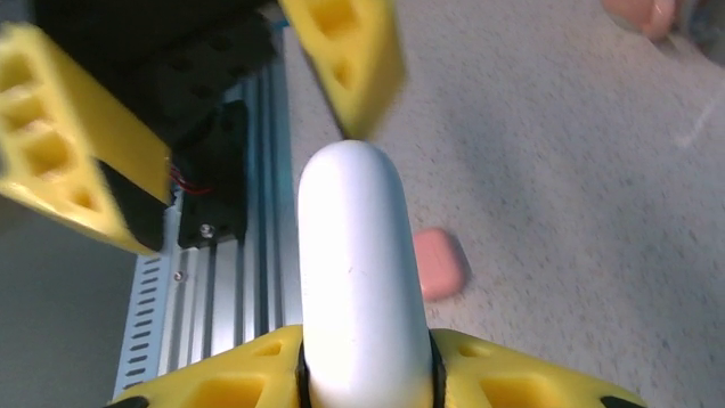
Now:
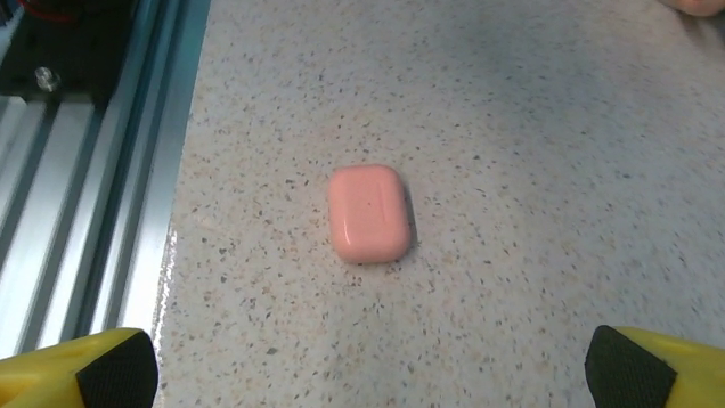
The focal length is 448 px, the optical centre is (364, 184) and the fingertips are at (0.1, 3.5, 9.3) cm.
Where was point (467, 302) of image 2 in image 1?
[520, 310]
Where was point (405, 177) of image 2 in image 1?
[453, 231]
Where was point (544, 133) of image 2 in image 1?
[552, 168]
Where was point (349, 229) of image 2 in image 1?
[422, 278]
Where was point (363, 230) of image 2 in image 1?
[431, 276]
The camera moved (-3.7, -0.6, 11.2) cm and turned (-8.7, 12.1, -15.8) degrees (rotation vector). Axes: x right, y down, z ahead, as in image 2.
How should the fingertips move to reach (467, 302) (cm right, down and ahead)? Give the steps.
Same point in image 1: (520, 310)
Lens distortion: small
Without the rotation = (520, 310) rotated by (8.7, -12.1, 15.8) degrees = (390, 258)
Disparity in x = 390 - 467 = -77 px
Pixels from centre = 390 - 364 = 26 px
Depth = (focal length * move right - pixels from centre * move ahead) / disparity = (448 * (-3.7) - 26 * 11.2) / (-77) = (-1657.6 - 291.2) / (-77) = -1948.8 / (-77) = 25.3 cm
Right of the camera = (x - centre x) * depth / focal length = (467 - 364) * 25.3 / 448 = 5.8 cm
Down from the camera = (y - centre y) * depth / focal length = (302 - 184) * 25.3 / 448 = 6.7 cm
Offset = (right, down, depth) - fingertips = (5.8, 6.7, 25.3) - (0.1, 3.5, 9.3) = (5.7, 3.2, 16.0) cm
If I closed now, would that point be between the fingertips? no
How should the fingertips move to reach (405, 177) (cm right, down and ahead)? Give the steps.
Same point in image 1: (453, 231)
Lens distortion: small
Without the rotation = (453, 231) rotated by (8.7, -12.1, 15.8) degrees = (352, 172)
Disparity in x = 352 - 405 = -53 px
Pixels from centre = 352 - 364 = -12 px
Depth = (focal length * move right - pixels from centre * move ahead) / disparity = (448 * (-3.7) - (-12) * 11.2) / (-53) = (-1657.6 - (-134.4)) / (-53) = -1523.2 / (-53) = 28.7 cm
Right of the camera = (x - centre x) * depth / focal length = (405 - 364) * 28.7 / 448 = 2.6 cm
Down from the camera = (y - centre y) * depth / focal length = (177 - 184) * 28.7 / 448 = -0.4 cm
Offset = (right, down, depth) - fingertips = (2.6, -0.4, 28.7) - (0.1, 3.5, 9.3) = (2.5, -3.9, 19.4) cm
If I closed now, would that point be between the fingertips? no
